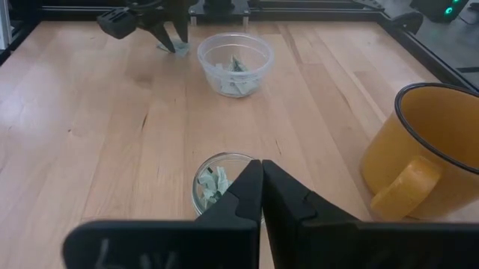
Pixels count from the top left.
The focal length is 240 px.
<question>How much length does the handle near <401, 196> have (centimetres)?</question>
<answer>About 6.3 centimetres.</answer>
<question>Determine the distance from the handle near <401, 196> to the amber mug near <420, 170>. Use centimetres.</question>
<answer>About 2.4 centimetres.</answer>
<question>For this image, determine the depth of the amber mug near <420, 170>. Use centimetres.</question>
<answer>About 18.4 centimetres.</answer>
